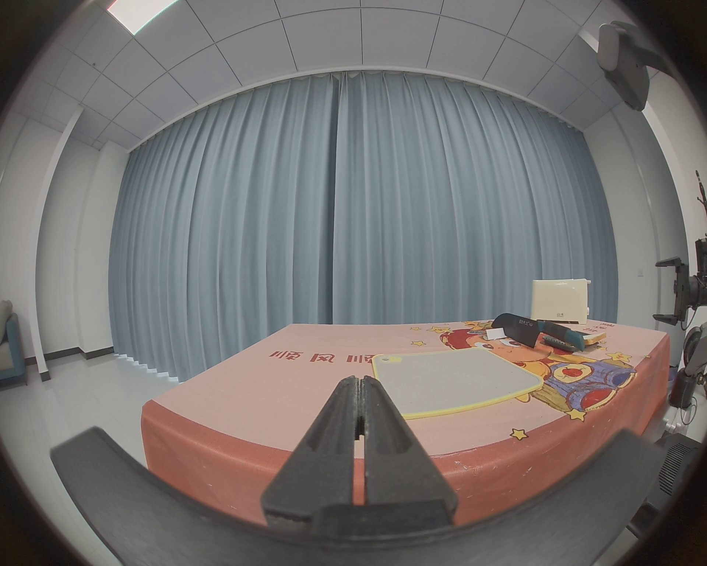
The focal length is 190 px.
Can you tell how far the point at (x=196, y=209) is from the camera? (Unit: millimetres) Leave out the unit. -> 1243
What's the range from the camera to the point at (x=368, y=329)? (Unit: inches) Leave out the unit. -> 24
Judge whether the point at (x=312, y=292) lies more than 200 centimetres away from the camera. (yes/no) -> no
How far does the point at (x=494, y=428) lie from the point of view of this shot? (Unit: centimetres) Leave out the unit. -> 14
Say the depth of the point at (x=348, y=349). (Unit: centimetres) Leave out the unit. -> 43
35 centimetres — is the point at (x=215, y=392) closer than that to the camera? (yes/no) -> yes
